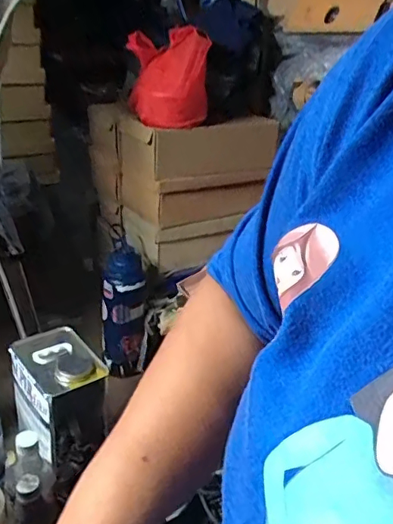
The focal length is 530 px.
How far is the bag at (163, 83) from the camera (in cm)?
110.4
